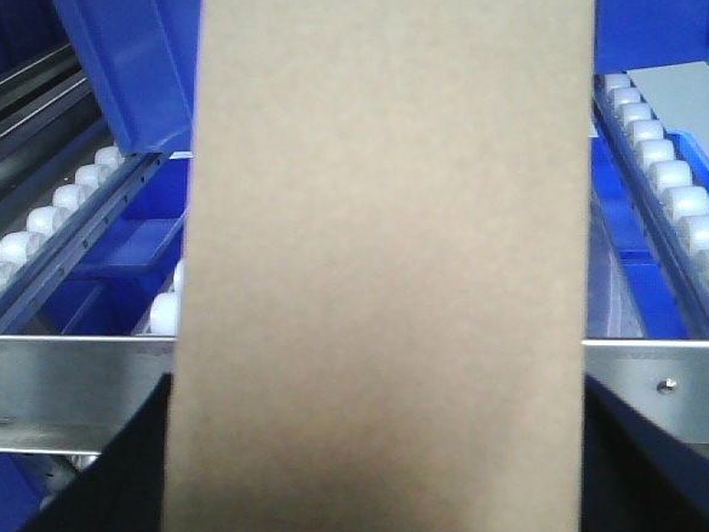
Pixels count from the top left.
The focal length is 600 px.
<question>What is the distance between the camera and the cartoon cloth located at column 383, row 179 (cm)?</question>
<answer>cartoon cloth not found</answer>
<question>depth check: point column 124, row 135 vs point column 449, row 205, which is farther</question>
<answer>point column 124, row 135</answer>
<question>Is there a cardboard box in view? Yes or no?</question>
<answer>yes</answer>
